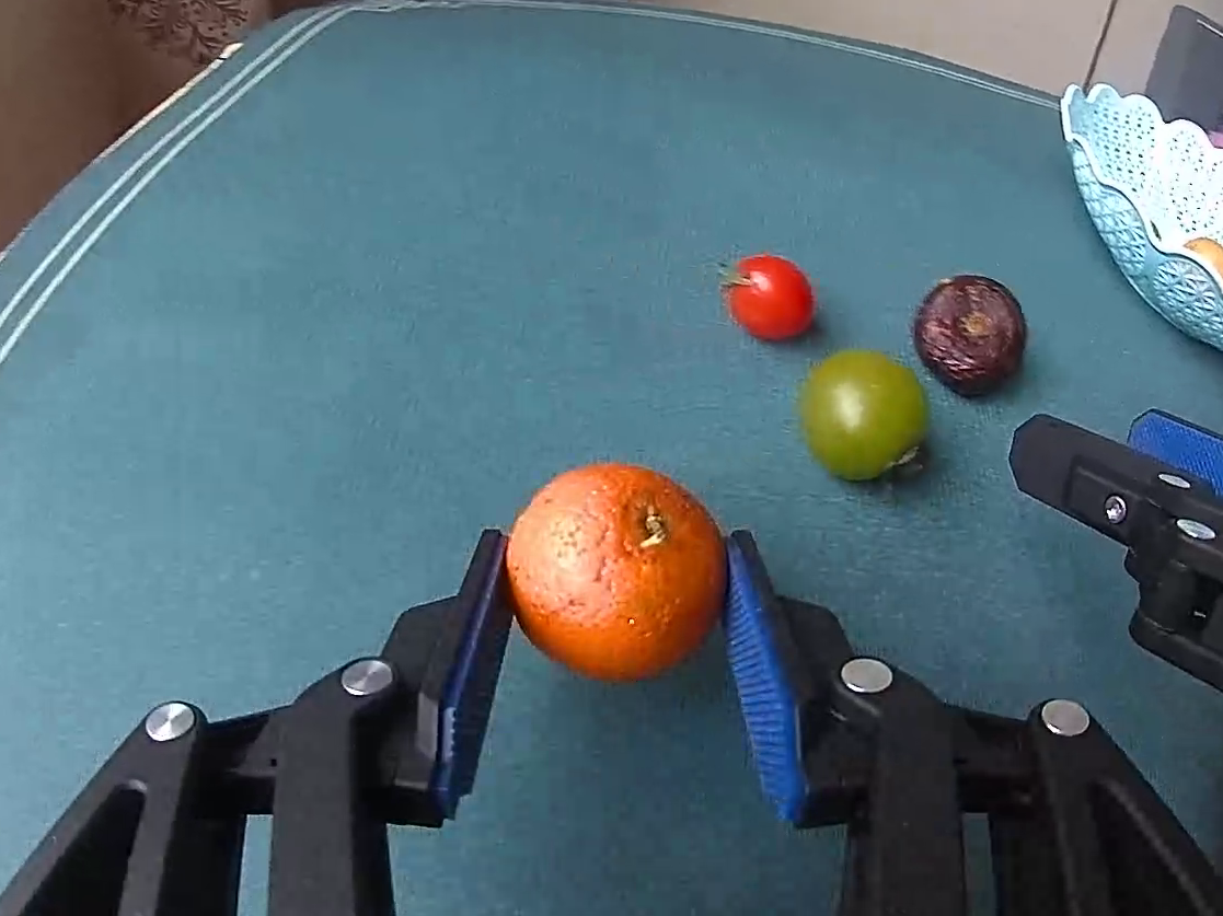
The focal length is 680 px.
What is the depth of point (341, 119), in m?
0.29
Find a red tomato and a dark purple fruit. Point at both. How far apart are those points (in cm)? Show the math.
Red tomato: at (770, 296), depth ≈ 19.9 cm
Dark purple fruit: at (969, 333), depth ≈ 19.7 cm
Offset across the image ≈ 6.9 cm
Depth offset = 19.9 - 19.7 = 0.2 cm
Straight-line distance = √(offset across the image² + depth offset²) = √(6.9² + 0.2²) = 6.9 cm
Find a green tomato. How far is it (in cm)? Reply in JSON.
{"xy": [862, 413], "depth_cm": 16.1}
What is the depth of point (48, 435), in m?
0.16
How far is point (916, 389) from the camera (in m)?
0.17
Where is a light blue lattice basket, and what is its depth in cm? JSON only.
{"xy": [1165, 192], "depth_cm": 31.2}
